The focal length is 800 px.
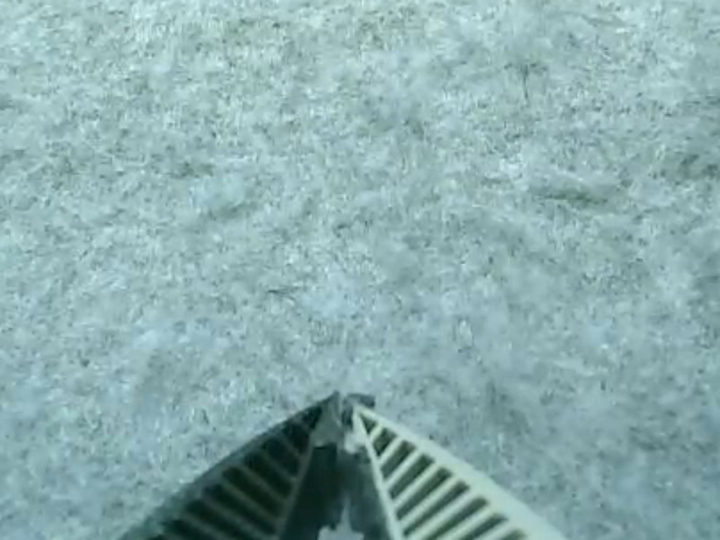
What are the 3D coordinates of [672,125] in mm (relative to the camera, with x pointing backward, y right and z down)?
(-190, 75, -34)

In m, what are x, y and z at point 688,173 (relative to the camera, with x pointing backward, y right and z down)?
(-0.185, 0.076, -0.022)

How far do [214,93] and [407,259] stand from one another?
70mm

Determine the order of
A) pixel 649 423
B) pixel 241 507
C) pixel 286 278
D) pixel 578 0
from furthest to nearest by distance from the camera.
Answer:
1. pixel 578 0
2. pixel 286 278
3. pixel 649 423
4. pixel 241 507

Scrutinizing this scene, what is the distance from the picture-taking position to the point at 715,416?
16.2cm

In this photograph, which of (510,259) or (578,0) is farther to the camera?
(578,0)

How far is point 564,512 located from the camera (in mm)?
158

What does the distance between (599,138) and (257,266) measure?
0.285 feet

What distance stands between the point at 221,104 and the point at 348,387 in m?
0.08

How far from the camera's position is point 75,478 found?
0.17m

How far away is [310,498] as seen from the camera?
114 millimetres

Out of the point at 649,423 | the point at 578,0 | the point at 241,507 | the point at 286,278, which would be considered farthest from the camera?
the point at 578,0

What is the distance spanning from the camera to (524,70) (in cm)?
20.2

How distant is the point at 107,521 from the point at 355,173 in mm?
95

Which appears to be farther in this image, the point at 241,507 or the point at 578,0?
the point at 578,0

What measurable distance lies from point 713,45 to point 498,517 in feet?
0.49

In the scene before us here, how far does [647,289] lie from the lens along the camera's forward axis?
175mm

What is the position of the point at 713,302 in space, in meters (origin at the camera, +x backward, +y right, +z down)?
(-0.172, 0.077, 0.007)

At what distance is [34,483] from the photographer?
0.567 ft

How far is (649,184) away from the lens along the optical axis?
185mm

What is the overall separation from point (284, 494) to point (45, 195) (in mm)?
127

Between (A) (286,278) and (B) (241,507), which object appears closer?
(B) (241,507)

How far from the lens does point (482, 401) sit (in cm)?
16.9
